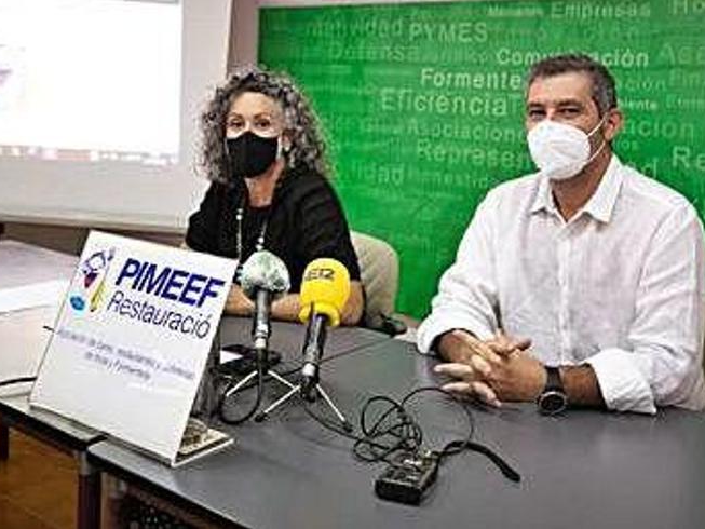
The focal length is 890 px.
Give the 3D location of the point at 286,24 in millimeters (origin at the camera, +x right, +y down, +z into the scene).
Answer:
(-255, -930, 3428)

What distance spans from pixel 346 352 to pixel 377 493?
2.20ft

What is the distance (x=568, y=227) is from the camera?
191 centimetres

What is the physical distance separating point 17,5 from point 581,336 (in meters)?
2.53

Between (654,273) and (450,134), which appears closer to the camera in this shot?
(654,273)

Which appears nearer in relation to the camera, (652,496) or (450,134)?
(652,496)

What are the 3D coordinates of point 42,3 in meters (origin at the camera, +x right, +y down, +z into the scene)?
(-1.17, -0.99, 3.35)

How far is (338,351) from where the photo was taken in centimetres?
179

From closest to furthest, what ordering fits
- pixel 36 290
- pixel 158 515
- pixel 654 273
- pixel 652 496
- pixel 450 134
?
pixel 652 496 → pixel 158 515 → pixel 654 273 → pixel 36 290 → pixel 450 134

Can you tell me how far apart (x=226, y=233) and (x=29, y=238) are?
1.76 meters

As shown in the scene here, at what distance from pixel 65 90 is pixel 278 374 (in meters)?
2.19

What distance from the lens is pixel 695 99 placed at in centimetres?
238

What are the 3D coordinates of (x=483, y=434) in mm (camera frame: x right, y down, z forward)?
(200, 260, 1351)

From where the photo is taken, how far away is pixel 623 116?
2.40m

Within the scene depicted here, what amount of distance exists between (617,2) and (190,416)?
185 cm

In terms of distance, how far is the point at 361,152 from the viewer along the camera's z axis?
3190mm

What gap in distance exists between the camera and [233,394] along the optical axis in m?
1.48

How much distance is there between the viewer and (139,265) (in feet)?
4.48

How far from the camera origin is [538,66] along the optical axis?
2.00 m

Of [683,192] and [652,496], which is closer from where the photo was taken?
[652,496]

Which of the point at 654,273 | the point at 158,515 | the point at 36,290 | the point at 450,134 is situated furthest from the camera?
the point at 450,134

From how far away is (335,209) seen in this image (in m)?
2.32

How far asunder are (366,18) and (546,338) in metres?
1.62
